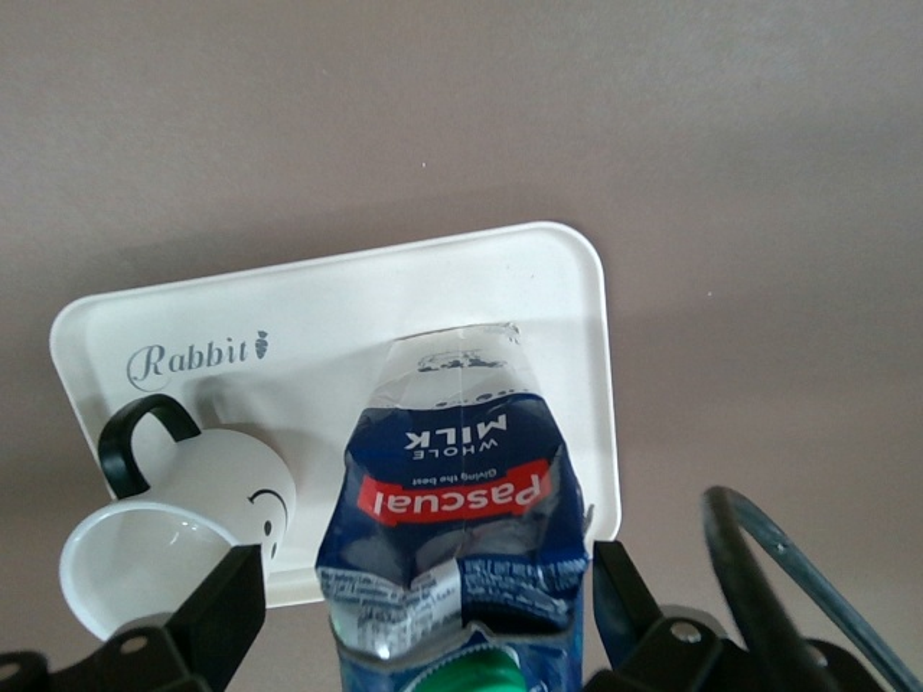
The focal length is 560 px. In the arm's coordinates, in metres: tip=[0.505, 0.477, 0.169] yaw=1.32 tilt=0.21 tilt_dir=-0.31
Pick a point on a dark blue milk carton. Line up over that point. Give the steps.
Dark blue milk carton: pixel (453, 554)
Spot straight below the gripper: (428, 551)
Gap right in the picture ≈ 0.009 m
Gap up in the picture ≈ 0.022 m
Picture right, in the arm's axes = (cos(yaw), sin(yaw)) = (cos(1.32), sin(1.32)) = (0.248, 0.969)
Picture up, in the arm's axes = (-sin(yaw), cos(yaw)) = (-0.969, 0.248)
Move = gap right · picture right + gap up · picture up = 0.009 · (0.248, 0.969) + 0.022 · (-0.969, 0.248) = (-0.019, 0.014) m
Target = tip + move = (0.505, 0.477) + (-0.019, 0.014) = (0.486, 0.491) m
Distance to move = √((-0.019)² + 0.014²) = 0.024 m
Already lined up (within 0.02 m)? 0.024 ≥ 0.02, so no
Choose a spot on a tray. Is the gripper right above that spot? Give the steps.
Tray: pixel (270, 352)
Spot straight below the gripper: (428, 551)
Gap right in the picture ≈ -0.100 m
Gap up in the picture ≈ 0.006 m
Picture right, in the arm's axes = (cos(yaw), sin(yaw)) = (cos(1.32), sin(1.32)) = (0.248, 0.969)
Picture up, in the arm's axes = (-sin(yaw), cos(yaw)) = (-0.969, 0.248)
Move = gap right · picture right + gap up · picture up = -0.100 · (0.248, 0.969) + 0.006 · (-0.969, 0.248) = (-0.031, -0.095) m
Target = tip + move = (0.505, 0.477) + (-0.031, -0.095) = (0.474, 0.382) m
Distance to move = √((-0.031)² + (-0.095)²) = 0.100 m
Lined up (within 0.02 m)? 0.100 ≥ 0.02, so no
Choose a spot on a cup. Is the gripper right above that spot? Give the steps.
Cup: pixel (136, 558)
Spot straight below the gripper: (428, 551)
Gap right in the picture ≈ -0.174 m
Gap up in the picture ≈ -0.099 m
Picture right, in the arm's axes = (cos(yaw), sin(yaw)) = (cos(1.32), sin(1.32)) = (0.248, 0.969)
Picture up, in the arm's axes = (-sin(yaw), cos(yaw)) = (-0.969, 0.248)
Move = gap right · picture right + gap up · picture up = -0.174 · (0.248, 0.969) + (-0.099) · (-0.969, 0.248) = (0.053, -0.193) m
Target = tip + move = (0.505, 0.477) + (0.053, -0.193) = (0.558, 0.284) m
Distance to move = √(0.053² + (-0.193)²) = 0.200 m
Lined up (within 0.02 m)? 0.200 ≥ 0.02, so no
